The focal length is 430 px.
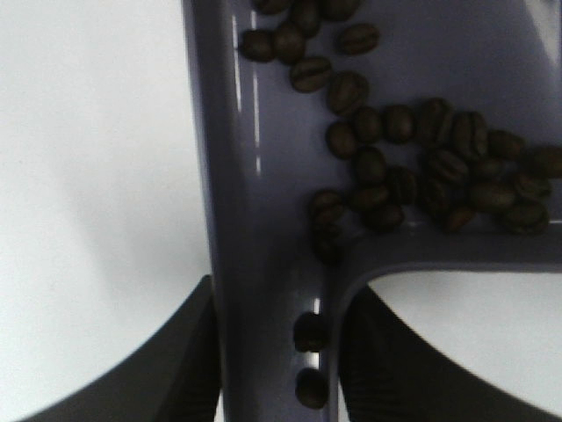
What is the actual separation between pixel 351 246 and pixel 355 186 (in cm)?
1.7

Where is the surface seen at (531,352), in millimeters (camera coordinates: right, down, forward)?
(72, 46, 124)

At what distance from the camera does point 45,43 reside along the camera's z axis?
12.3 cm

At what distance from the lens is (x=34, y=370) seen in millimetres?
161

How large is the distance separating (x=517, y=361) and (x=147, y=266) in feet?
0.373

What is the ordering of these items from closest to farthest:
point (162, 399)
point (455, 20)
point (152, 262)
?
point (162, 399)
point (455, 20)
point (152, 262)

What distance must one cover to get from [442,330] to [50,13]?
0.143 meters

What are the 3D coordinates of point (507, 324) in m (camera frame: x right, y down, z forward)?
(0.065, 0.038, 0.124)

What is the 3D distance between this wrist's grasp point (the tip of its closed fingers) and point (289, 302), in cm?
0.7

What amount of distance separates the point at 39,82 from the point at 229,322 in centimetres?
8.9

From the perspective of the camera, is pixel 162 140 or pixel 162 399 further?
pixel 162 140

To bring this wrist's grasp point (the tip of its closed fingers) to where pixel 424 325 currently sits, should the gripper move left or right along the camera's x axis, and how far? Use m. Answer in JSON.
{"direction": "right", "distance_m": 0.043}

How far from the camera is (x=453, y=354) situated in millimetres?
129

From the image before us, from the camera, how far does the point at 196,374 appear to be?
8.3cm

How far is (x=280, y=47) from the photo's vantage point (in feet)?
0.353

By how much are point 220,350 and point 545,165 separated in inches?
3.62

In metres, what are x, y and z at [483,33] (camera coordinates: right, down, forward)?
(0.050, -0.038, 0.106)

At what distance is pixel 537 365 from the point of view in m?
0.125

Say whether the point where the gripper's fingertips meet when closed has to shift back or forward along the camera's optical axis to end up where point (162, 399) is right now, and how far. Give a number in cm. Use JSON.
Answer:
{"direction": "back", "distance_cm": 5.6}

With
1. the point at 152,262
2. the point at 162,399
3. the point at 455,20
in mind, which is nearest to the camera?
the point at 162,399

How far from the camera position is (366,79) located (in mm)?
111

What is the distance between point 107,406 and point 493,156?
100mm

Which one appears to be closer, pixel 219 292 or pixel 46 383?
pixel 219 292

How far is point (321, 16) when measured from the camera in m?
0.107

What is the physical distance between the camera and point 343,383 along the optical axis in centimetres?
11.1

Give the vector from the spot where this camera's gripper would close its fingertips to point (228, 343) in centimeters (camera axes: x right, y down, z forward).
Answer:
(-1.5, 1.2, 0.5)
